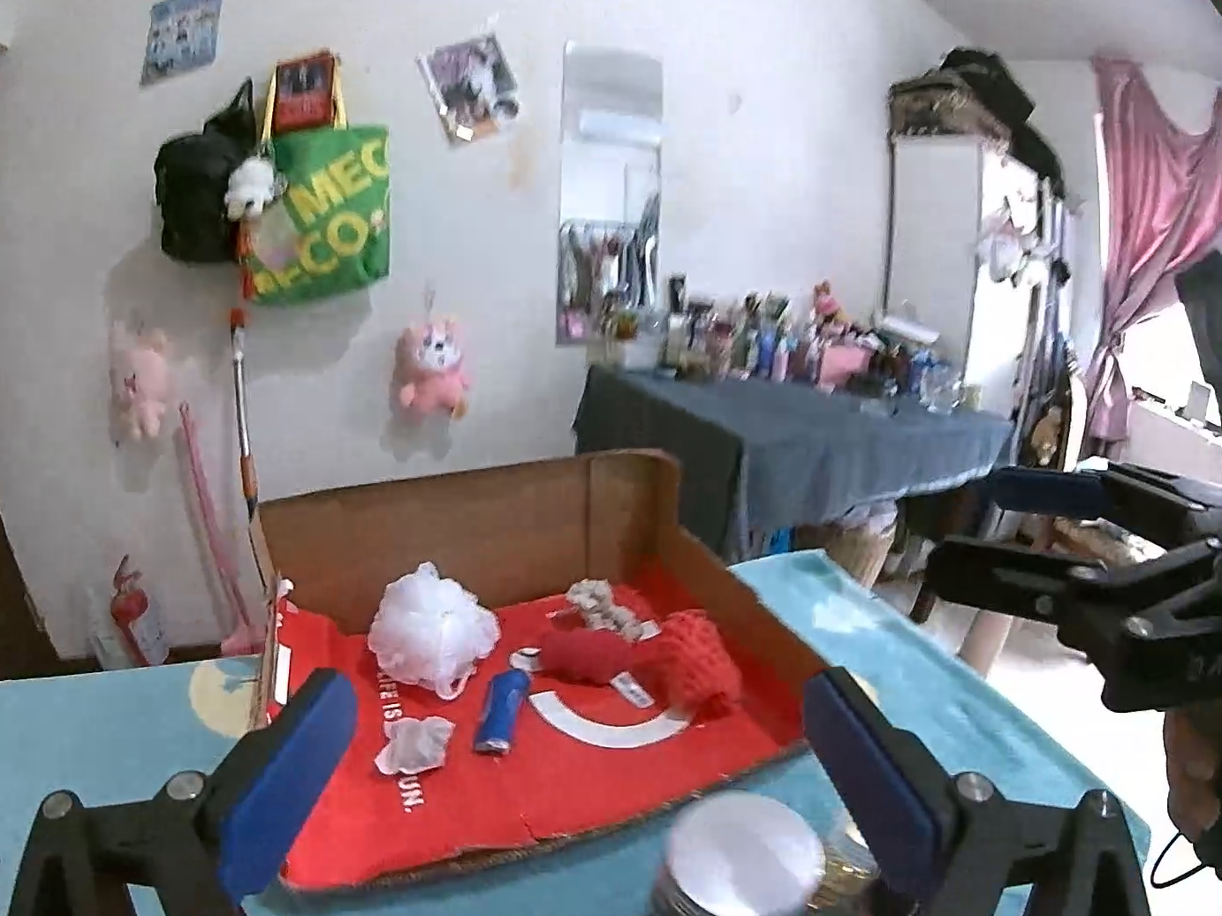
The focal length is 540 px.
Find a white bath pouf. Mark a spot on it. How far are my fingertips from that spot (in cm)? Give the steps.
Where the fingertips would meet: at (577, 658), depth ≈ 13.1 cm
White bath pouf: at (432, 633), depth ≈ 37.2 cm
Ahead = object depth - fingertip depth = 37.2 - 13.1 = 24.1 cm
Right of the fingertips ≈ -10.4 cm
Down from the fingertips ≈ 4.9 cm
Total distance = √(ahead² + right² + down²) = √(24.1² + (-10.4)² + 4.9²) = 26.7 cm
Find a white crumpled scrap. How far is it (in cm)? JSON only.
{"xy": [419, 744], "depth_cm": 32.1}
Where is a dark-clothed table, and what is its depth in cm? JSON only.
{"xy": [799, 435], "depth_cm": 94.7}
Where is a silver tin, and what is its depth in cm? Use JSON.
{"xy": [732, 885], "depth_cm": 14.8}
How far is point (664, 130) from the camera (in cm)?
121.8
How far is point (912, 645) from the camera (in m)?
0.445
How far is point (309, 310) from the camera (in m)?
1.112
